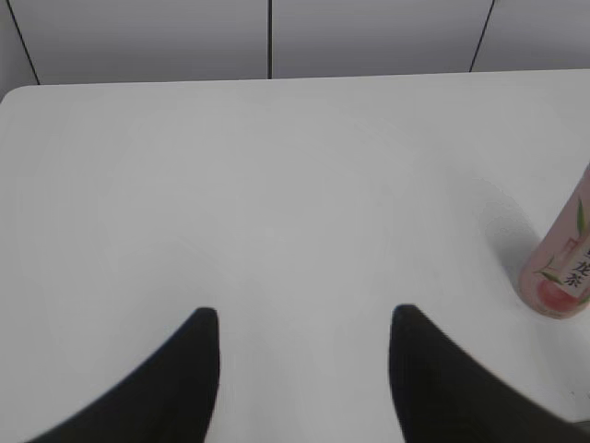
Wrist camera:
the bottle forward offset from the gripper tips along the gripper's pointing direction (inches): 10.4
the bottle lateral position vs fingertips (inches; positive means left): -9.0
